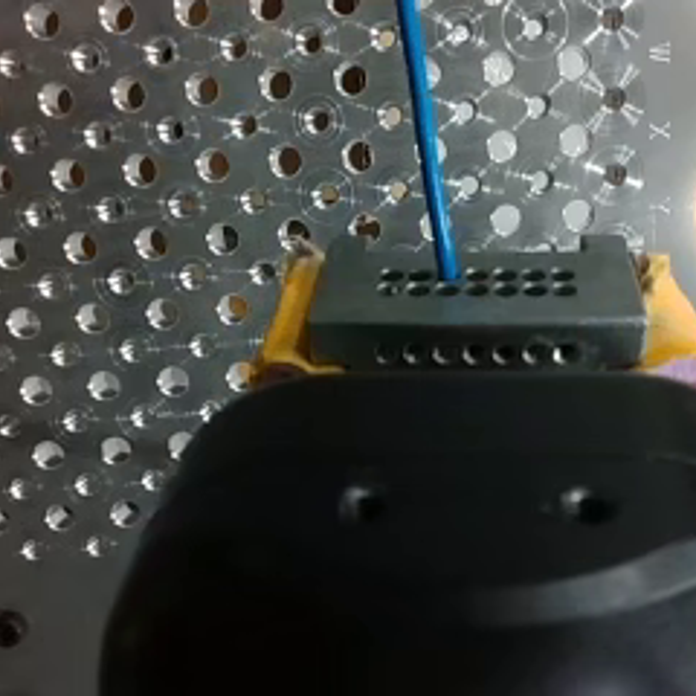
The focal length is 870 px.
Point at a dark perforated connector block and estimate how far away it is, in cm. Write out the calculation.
Position in the image: (540, 311)
Edge pixels: (314, 304), (639, 301)
Apparent size = √((639 - 314)² + (304 - 301)²) = 325 px
True size ≈ 4.6 cm
Distance = focal length × true size / apparent size = 870 × 4.6 / 325 = 12.3 cm
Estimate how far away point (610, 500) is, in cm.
7.7
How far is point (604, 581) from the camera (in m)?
0.07
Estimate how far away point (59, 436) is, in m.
0.26
